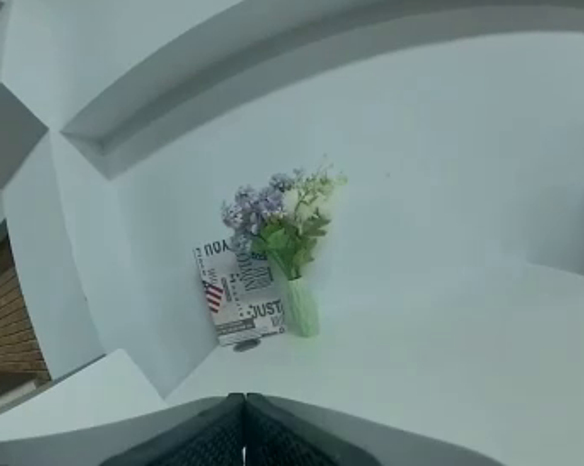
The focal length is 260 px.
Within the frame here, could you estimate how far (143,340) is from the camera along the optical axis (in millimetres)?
640

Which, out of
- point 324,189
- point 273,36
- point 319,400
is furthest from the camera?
point 273,36

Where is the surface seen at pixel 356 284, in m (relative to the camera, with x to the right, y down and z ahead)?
(0.152, 0.118, 0.592)

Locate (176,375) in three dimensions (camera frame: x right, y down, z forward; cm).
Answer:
(-35.5, 44.6, 67.5)

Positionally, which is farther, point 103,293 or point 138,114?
point 138,114

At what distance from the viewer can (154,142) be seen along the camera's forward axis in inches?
26.17

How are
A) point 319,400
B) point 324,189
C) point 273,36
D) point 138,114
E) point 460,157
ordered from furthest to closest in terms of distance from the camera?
point 138,114 > point 273,36 > point 460,157 > point 324,189 > point 319,400

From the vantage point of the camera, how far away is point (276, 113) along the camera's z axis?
613mm

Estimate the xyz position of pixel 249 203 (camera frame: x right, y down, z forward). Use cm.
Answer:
(-7.3, -5.3, 44.8)

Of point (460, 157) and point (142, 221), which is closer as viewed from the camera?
point (460, 157)

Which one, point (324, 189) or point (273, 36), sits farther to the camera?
point (273, 36)

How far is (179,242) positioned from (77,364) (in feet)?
1.626

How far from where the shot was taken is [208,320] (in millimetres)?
650

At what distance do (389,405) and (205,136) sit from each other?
683 mm

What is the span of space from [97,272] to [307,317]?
1.845 ft

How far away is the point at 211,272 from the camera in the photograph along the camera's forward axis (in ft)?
1.938

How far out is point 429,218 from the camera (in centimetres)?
56.7

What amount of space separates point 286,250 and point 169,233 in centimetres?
36.8

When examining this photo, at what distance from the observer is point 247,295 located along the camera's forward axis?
0.585 meters

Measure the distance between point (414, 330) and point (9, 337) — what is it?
77.91 inches

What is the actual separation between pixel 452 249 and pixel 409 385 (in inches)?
15.31

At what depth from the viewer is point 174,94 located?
65.0cm

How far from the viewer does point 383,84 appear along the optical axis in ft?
1.891
